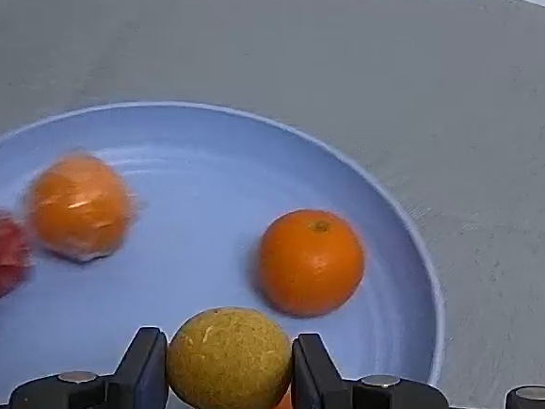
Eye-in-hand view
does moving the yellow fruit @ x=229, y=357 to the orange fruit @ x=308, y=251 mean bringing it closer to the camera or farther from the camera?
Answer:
farther
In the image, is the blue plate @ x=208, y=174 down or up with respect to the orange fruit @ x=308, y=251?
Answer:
up
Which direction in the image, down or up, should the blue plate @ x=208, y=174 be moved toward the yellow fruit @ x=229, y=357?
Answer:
down
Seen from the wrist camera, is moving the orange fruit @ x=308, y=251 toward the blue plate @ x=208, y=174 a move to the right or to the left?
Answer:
left
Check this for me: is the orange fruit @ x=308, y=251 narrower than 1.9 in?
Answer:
yes
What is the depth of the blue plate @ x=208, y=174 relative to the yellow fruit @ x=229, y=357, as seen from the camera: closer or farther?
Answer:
farther
